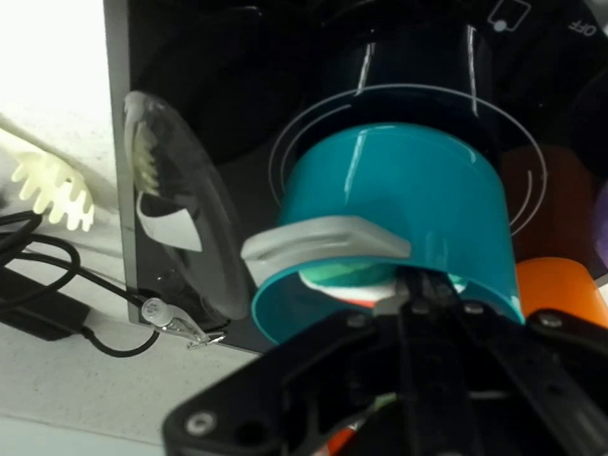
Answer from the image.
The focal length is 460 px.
<question>Give me the range from the camera to the point seen at <565, 291>. (Unit: m)</question>
<answer>Judging by eye, the point seen at <565, 291> is 0.247 m from the camera.</answer>
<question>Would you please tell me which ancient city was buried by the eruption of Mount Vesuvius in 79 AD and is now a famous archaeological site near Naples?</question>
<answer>Pompeii</answer>
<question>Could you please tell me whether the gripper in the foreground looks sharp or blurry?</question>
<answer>Somewhat blurry</answer>
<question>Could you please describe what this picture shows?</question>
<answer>A dark gripper reaches toward a teal pot lying on a black cooktop, with a clear lid, an orange object, a pale toothed utensil and black cables nearby.</answer>
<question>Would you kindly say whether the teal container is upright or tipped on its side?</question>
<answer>The teal container is tipped on its side.</answer>
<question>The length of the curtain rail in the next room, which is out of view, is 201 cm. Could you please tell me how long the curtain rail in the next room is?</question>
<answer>201 cm</answer>
